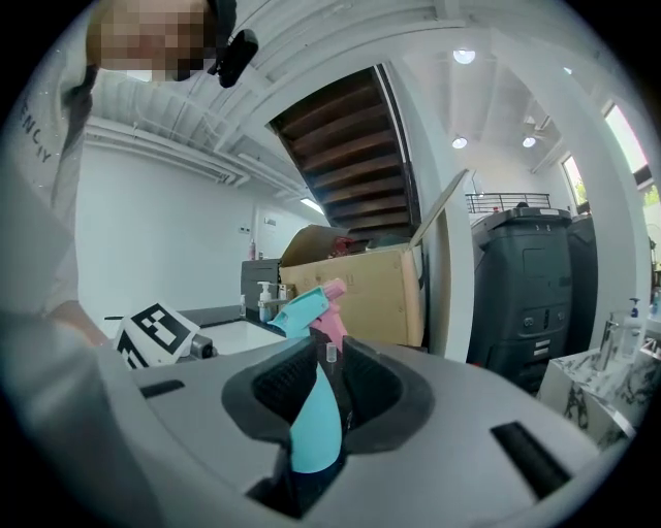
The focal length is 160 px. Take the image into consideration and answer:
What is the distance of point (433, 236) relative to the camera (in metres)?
1.00

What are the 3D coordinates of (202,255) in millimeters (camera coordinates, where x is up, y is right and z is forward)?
(99, -1864, 1922)

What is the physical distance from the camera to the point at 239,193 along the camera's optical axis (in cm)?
239.6

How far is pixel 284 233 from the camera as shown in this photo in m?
3.29

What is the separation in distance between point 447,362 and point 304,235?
62.2 cm

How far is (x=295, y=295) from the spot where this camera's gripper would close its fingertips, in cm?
53.2

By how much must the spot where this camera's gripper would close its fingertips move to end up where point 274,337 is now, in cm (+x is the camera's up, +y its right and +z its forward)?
(-21.4, -18.9, 39.4)

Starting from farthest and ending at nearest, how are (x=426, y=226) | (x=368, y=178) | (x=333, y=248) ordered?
(x=368, y=178)
(x=333, y=248)
(x=426, y=226)

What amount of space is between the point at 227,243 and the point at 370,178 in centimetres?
233.3

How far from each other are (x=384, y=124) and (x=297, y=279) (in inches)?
68.10

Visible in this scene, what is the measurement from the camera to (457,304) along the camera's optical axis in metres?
0.49

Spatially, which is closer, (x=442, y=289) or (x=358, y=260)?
(x=358, y=260)

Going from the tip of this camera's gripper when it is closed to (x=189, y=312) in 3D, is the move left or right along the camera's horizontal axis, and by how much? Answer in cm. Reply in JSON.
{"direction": "left", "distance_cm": 68.0}

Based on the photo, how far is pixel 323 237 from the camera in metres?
0.79

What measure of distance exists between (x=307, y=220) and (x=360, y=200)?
2.05 m

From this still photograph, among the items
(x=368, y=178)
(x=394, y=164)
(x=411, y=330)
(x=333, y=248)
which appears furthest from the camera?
(x=368, y=178)

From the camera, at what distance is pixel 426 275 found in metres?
1.38

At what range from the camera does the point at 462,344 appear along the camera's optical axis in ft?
1.51

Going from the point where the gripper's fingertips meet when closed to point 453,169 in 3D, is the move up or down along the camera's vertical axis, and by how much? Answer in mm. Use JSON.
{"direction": "up", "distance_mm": 446}

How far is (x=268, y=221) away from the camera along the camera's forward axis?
9.629 feet

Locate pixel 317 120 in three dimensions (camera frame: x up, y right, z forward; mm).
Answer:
(1525, -134, 1331)

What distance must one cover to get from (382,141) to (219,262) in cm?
270.2

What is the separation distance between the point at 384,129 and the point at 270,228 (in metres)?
2.55

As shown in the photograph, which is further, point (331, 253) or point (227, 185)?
point (227, 185)

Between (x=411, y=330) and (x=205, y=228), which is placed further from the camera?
(x=205, y=228)

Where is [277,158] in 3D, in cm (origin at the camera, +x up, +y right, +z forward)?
(162.1, -82.2, 210.7)

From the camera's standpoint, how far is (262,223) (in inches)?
111.52
